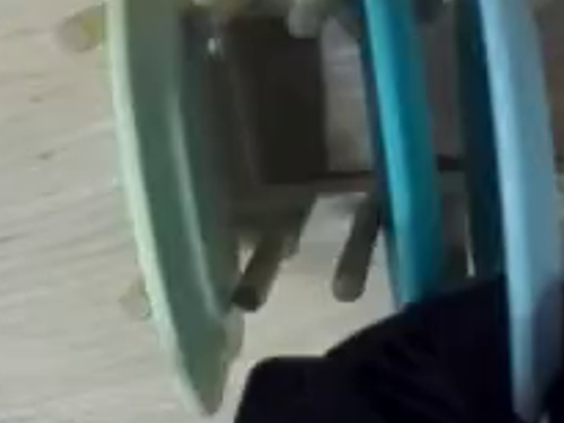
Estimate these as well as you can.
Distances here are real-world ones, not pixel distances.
- Measure the point at column 370, row 303 to the point at column 177, row 287, straight line. Reply in plain English.
- roughly 13.2 cm
- Give the depth of the point at column 45, row 221 relative to the camera. Reply in plain English.
- About 33.1 cm from the camera.
- Check which of the point at column 171, row 83 and the point at column 28, row 89 is farther from the camera. Reply in plain English.
- It's the point at column 28, row 89.
- What is the depth value of the point at column 177, row 287? Reply in plain English.
- Somewhere near 20.0 cm.
